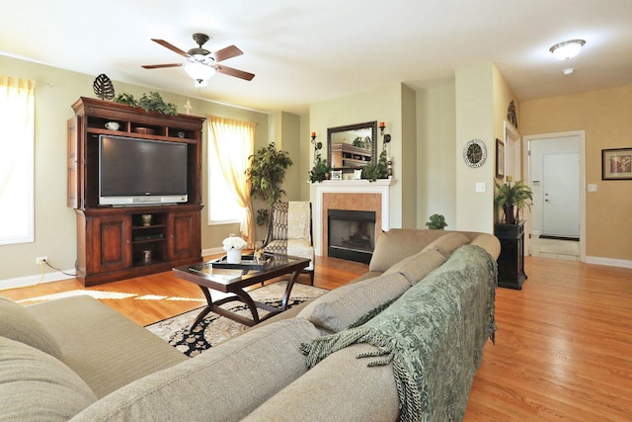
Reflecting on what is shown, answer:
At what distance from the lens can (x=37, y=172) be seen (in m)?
4.01

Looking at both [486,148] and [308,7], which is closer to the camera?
[308,7]

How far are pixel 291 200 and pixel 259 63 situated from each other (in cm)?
316

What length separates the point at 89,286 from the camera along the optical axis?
3896mm

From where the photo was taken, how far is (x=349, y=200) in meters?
5.38

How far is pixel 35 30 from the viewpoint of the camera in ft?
10.5

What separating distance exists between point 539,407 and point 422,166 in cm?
398

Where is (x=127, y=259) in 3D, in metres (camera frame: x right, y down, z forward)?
(-2.41, 0.62, 4.24)

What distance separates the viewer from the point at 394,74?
176 inches

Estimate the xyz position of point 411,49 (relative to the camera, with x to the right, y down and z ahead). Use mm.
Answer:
(1057, -1785, 3676)

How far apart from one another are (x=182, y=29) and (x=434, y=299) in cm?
336

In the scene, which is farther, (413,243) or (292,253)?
(292,253)

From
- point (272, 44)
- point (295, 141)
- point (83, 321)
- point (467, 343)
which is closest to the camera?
point (467, 343)

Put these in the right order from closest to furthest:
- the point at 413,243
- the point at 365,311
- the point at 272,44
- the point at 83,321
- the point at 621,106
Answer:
1. the point at 365,311
2. the point at 83,321
3. the point at 413,243
4. the point at 272,44
5. the point at 621,106

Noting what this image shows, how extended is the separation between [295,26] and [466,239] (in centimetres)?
246

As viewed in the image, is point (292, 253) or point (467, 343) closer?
point (467, 343)

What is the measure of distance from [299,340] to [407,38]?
342 centimetres

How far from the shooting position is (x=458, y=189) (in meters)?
4.26

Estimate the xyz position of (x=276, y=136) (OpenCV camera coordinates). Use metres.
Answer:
(-0.78, -1.48, 6.64)

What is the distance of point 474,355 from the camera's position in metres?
1.59

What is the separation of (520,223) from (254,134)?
4667 millimetres

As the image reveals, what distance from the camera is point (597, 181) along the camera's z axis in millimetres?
5133

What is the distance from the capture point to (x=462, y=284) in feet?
4.57
